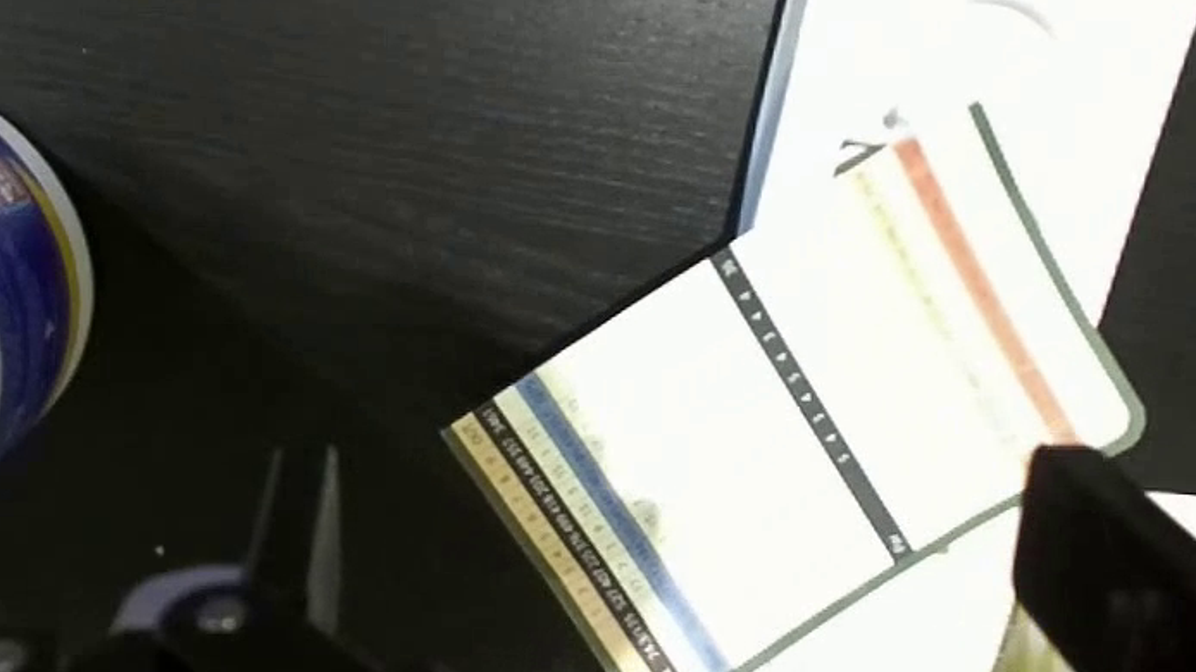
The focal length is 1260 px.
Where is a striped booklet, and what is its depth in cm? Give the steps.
Position in the image: (790, 423)
Edge pixels: (543, 571), (1051, 259)
Span in pixels = √((1051 − 543)² + (571 − 259)²) = 596 px
Physical span ≈ 15.0 cm
Distance = focal length × physical span ÷ span in pixels = 1260 × 15.0 ÷ 596 = 31.7 cm
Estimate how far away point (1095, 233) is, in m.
0.316
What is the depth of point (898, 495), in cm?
33.0
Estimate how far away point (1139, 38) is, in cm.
30.6
